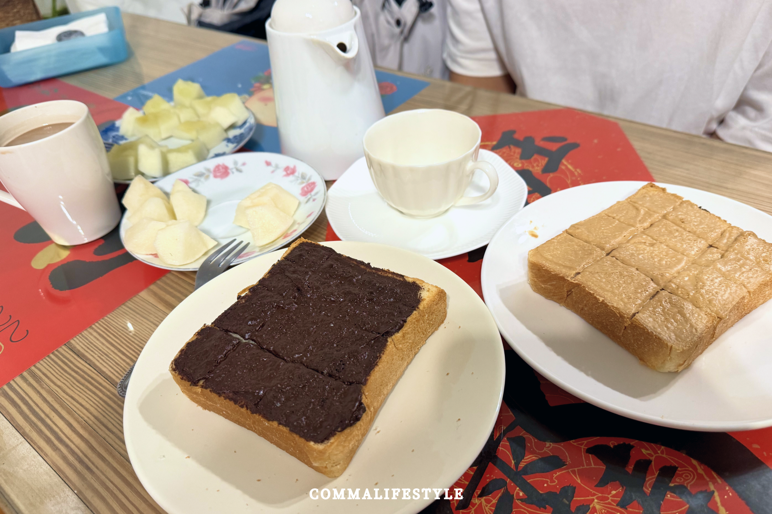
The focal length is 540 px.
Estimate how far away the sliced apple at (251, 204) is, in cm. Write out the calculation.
Opposite edges: (234, 223), (270, 196)
Physical span ≈ 3.8 cm
Apparent span = √((270 - 234)² + (223 - 196)²) = 45 px
Distance from the camera = focal length · physical span / apparent span = 540 · 3.8 / 45 = 45.6 cm
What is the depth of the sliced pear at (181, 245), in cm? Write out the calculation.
Opposite edges: (159, 258), (198, 229)
Physical span ≈ 3.8 cm
Apparent span = √((198 - 159)² + (258 - 229)²) = 49 px
Distance from the camera = focal length · physical span / apparent span = 540 · 3.8 / 49 = 41.9 cm
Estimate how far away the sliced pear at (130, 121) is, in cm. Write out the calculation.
Opposite edges: (134, 108), (124, 136)
Physical span ≈ 3.3 cm
Apparent span = √((134 - 124)² + (136 - 108)²) = 30 px
Distance from the camera = focal length · physical span / apparent span = 540 · 3.3 / 30 = 59.4 cm
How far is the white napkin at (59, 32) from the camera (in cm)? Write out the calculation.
Opposite edges: (14, 42), (107, 22)
Physical span ≈ 13.4 cm
Apparent span = √((107 - 14)² + (42 - 22)²) = 95 px
Distance from the camera = focal length · physical span / apparent span = 540 · 13.4 / 95 = 76.2 cm
